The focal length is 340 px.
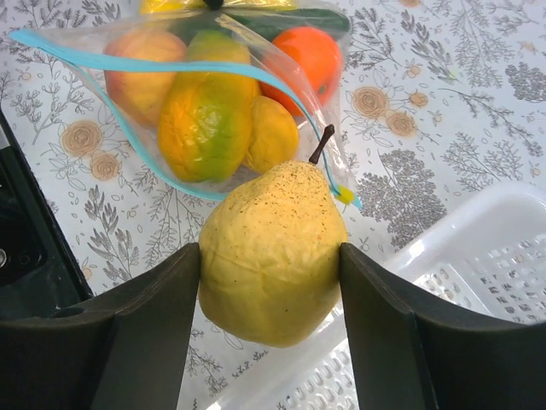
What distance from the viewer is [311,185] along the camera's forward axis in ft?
0.501

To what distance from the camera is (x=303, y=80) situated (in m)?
0.272

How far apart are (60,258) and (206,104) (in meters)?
0.202

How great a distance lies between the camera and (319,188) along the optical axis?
0.154 meters

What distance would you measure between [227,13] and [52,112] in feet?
0.676

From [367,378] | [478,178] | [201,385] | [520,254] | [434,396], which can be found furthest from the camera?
[478,178]

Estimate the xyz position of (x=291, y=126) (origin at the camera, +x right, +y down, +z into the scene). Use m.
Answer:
(0.015, -0.068, 0.280)

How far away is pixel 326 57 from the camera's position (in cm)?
28.6

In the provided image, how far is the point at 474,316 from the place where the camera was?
7.3 centimetres

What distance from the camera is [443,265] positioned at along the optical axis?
12.66 inches

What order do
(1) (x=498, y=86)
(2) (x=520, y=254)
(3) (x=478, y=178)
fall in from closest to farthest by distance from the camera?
1. (2) (x=520, y=254)
2. (3) (x=478, y=178)
3. (1) (x=498, y=86)

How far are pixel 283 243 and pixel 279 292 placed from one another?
1.9 centimetres

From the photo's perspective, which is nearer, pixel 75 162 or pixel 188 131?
pixel 188 131

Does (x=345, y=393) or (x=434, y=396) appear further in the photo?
(x=345, y=393)

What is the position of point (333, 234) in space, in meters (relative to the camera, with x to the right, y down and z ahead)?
(0.025, 0.011, 0.143)

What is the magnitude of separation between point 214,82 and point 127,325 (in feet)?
0.657

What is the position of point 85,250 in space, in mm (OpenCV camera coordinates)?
(-173, 39, 306)

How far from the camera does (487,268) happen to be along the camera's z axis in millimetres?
288

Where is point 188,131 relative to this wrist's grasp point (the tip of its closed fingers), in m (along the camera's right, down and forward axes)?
(-0.058, -0.074, 0.086)

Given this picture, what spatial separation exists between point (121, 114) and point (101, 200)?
0.096m

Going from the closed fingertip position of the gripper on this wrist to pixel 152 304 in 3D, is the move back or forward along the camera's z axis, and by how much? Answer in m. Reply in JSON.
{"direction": "back", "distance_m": 0.061}

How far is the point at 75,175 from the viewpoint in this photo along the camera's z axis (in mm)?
324

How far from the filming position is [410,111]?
0.365 meters

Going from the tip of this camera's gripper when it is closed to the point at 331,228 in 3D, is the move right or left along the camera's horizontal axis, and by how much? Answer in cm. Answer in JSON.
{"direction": "right", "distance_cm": 2.6}

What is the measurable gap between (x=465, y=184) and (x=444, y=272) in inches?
3.77

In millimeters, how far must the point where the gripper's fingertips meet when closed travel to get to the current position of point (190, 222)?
186

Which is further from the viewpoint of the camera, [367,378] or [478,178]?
[478,178]
